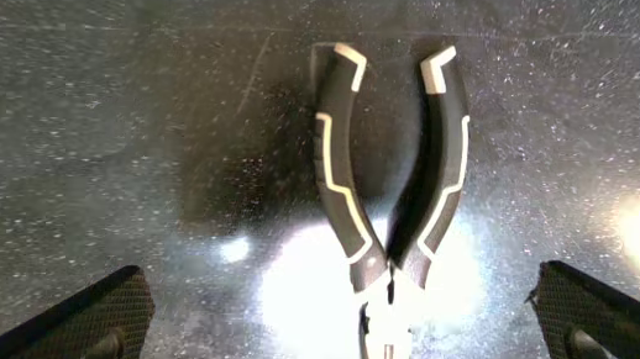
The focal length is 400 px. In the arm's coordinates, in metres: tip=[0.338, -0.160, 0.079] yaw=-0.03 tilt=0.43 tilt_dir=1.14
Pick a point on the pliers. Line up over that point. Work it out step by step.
Pliers: pixel (336, 178)
Going straight down, the gripper lands at: (316, 219)
Gap right in the picture ~ 0.006 m
Gap up in the picture ~ 0.019 m
Picture right, in the arm's axes = (cos(yaw), sin(yaw)) = (cos(-0.03), sin(-0.03)) = (1.000, -0.030)
Picture up, in the arm's axes = (-sin(yaw), cos(yaw)) = (0.030, 1.000)
Move = gap right * picture right + gap up * picture up = 0.006 * (1.000, -0.030) + 0.019 * (0.030, 1.000) = (0.007, 0.019) m
Target = tip + move = (0.338, -0.160) + (0.007, 0.019) = (0.345, -0.141) m
Distance to move = sqrt(0.007**2 + 0.019**2) = 0.02025 m
Lined up before moving (within 0.02 m)? 0.02025 >= 0.02, so no
